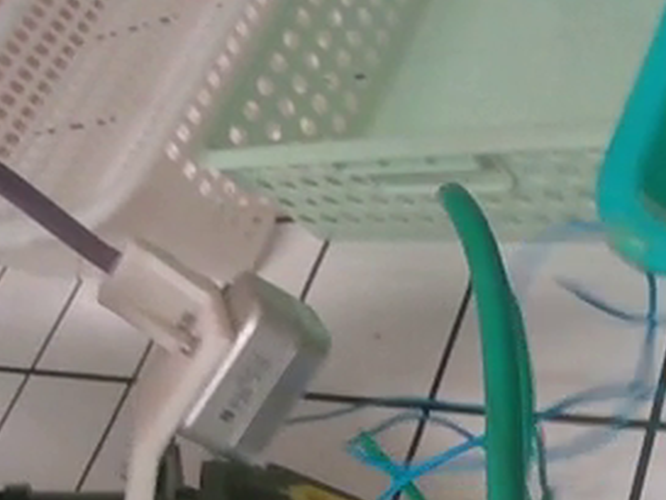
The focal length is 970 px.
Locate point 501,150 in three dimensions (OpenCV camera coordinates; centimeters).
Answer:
(5.7, -3.4, 32.4)

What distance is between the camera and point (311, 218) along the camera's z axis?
467 millimetres

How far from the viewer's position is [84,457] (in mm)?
514

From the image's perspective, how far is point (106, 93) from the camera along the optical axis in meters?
0.69

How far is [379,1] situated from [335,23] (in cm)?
3.5

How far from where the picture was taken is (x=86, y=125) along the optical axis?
67.9 centimetres

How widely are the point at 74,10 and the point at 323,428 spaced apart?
388mm

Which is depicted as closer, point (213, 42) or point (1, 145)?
point (213, 42)

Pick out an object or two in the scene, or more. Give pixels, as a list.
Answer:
- green strand [501,440]

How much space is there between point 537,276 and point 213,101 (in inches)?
6.73

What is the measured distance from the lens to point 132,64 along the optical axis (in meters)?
0.70

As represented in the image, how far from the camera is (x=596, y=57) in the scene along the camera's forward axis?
17.48 inches

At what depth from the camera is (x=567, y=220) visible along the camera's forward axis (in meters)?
0.37

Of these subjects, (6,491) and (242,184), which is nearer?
(6,491)

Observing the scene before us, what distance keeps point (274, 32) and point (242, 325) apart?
263 millimetres

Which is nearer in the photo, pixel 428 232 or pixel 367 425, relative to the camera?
pixel 367 425

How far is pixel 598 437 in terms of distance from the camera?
0.33m

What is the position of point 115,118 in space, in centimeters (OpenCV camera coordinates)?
(-14.4, -8.8, 69.1)
